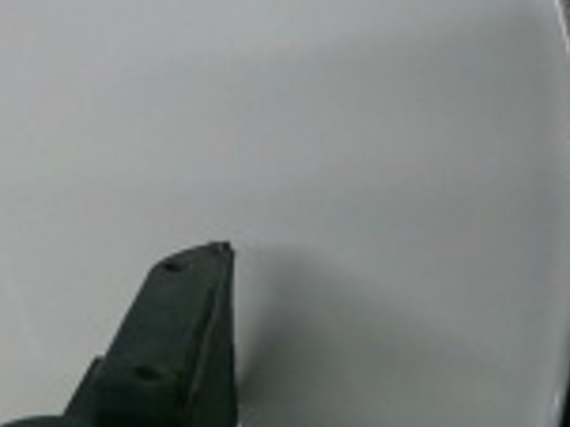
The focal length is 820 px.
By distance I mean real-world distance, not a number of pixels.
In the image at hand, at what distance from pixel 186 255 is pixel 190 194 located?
0.012 meters

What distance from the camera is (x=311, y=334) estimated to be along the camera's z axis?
0.302 ft

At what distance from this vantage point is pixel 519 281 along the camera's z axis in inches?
3.26

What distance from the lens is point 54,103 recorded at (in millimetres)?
124

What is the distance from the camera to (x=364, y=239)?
0.091 meters

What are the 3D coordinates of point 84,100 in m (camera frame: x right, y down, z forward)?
(-0.029, -0.016, 0.120)

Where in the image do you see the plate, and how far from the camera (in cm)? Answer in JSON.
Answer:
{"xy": [77, 85], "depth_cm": 12.1}

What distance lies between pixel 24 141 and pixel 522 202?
7.8 centimetres

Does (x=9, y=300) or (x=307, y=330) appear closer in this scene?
(x=307, y=330)

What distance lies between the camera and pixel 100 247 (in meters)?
0.115

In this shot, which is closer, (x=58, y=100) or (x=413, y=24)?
(x=413, y=24)

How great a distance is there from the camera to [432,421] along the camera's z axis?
84 millimetres

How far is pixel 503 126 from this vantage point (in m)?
0.085

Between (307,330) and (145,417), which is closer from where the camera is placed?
(145,417)

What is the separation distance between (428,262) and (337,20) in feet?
0.098

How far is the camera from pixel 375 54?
0.093 metres

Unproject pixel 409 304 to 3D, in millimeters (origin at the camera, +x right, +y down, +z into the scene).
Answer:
(13, 10, 88)

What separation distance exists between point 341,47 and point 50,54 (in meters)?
0.051
